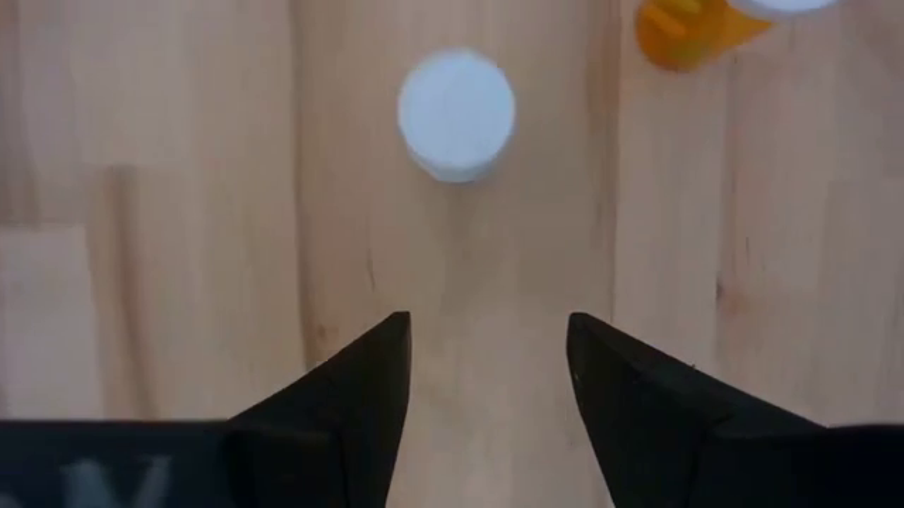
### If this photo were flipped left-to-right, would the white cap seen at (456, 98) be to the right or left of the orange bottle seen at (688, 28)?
Right

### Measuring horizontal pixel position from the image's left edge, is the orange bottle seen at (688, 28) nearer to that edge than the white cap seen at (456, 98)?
No

